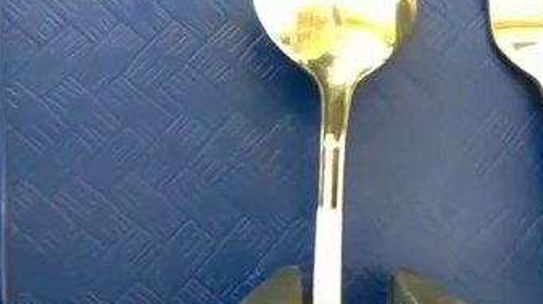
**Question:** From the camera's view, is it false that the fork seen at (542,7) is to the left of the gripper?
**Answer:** Yes.

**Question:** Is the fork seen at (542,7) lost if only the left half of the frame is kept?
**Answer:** Yes.

